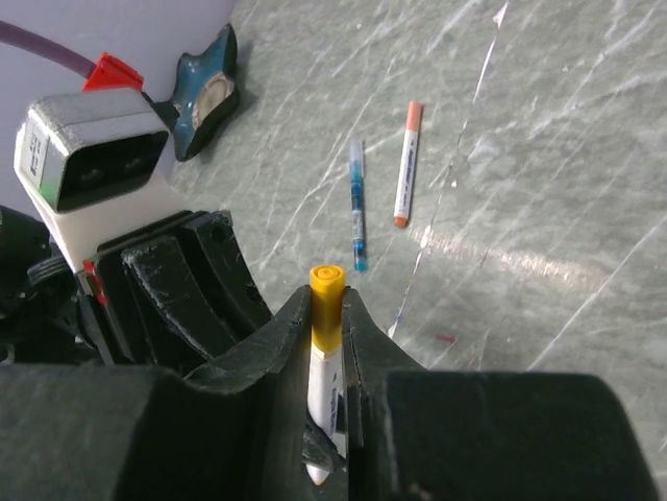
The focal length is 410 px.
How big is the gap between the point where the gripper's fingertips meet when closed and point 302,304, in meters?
0.024

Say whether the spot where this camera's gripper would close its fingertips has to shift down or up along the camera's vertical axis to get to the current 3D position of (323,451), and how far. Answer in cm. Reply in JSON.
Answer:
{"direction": "down", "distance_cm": 6.7}

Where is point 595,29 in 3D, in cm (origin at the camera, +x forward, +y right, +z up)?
(31.1, 19.5, 16.7)

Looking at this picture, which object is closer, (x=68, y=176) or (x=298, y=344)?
(x=298, y=344)

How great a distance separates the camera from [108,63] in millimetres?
169

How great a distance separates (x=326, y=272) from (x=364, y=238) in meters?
0.260

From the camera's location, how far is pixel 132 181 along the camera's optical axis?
176mm

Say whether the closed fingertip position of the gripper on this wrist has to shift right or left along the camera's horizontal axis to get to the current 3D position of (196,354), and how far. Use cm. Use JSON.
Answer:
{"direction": "left", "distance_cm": 6.1}

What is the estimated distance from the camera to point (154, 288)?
0.164 metres

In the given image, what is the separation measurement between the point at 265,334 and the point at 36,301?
0.672 ft

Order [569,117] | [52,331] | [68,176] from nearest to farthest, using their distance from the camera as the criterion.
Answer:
[68,176]
[52,331]
[569,117]

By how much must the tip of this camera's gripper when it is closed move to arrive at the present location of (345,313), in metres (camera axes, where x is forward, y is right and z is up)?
(-0.031, 0.007, 0.000)

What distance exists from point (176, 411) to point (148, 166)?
0.526ft

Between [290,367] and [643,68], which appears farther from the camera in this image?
[643,68]

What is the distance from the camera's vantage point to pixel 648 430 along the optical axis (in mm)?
235

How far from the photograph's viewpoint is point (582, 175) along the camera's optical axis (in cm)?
29.2

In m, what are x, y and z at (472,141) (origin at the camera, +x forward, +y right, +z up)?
(0.353, 0.114, 0.092)

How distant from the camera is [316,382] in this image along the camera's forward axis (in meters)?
0.161

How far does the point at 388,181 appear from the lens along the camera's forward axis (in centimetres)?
39.9

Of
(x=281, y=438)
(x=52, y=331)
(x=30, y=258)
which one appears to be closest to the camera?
(x=281, y=438)

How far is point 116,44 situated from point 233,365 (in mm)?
715

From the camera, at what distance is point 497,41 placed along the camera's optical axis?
361mm

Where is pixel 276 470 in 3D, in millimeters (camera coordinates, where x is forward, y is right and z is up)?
(73, -11, -39)

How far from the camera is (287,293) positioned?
44.7 cm

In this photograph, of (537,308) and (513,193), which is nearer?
(537,308)

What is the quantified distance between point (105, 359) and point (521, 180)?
0.982ft

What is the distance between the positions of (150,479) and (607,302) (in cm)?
29.8
